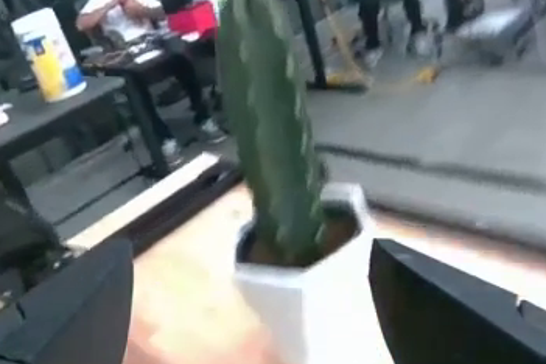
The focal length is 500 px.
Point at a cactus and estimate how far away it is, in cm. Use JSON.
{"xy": [262, 86], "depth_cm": 38.8}
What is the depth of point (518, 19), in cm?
305.5
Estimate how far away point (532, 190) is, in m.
1.90
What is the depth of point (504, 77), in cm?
281.1
